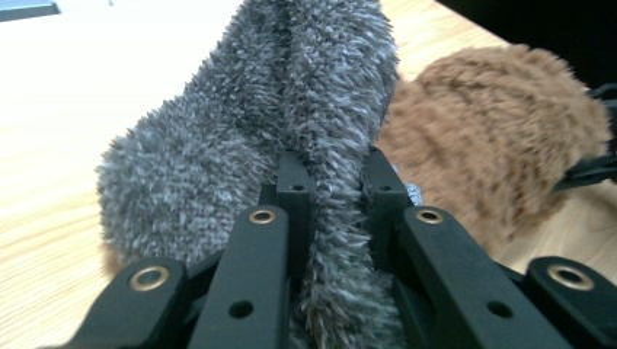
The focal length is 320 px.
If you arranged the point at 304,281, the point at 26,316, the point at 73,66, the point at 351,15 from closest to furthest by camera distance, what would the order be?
the point at 304,281 → the point at 351,15 → the point at 26,316 → the point at 73,66

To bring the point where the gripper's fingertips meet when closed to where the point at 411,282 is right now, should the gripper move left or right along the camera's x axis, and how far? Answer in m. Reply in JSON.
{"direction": "right", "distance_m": 0.019}

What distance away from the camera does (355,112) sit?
100 mm

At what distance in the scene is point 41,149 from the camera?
0.785 feet

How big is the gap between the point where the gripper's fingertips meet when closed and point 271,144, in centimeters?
4.5

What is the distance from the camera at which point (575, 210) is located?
0.276 m

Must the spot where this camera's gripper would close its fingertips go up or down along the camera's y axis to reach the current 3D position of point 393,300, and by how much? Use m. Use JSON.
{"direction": "down", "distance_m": 0.035}

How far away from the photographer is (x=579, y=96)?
0.199 meters

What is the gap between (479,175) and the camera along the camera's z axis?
18.1 cm

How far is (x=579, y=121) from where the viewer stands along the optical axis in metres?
0.195

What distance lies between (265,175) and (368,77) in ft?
0.202

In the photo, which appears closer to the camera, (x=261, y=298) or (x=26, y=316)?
(x=261, y=298)

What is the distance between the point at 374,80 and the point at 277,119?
2.17 inches

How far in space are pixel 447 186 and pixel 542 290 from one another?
131 millimetres

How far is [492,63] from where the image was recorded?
20.2 centimetres

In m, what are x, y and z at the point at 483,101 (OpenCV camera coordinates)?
(0.108, -0.046, 0.194)

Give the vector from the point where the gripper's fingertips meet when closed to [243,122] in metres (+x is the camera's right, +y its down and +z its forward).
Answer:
(-0.037, -0.021, 0.047)

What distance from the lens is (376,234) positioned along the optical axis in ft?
0.278

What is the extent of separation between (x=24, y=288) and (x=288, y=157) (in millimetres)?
190

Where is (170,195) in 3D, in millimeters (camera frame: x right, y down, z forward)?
(-62, 9, 143)

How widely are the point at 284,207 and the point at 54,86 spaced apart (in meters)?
0.309

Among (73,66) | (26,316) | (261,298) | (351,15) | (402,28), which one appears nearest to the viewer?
(261,298)

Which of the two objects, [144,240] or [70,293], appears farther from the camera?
[70,293]

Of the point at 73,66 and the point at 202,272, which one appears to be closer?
the point at 202,272

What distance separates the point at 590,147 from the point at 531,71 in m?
0.062

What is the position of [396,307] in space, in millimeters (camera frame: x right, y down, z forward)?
(21, 32, 75)

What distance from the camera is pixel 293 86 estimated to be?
0.112 m
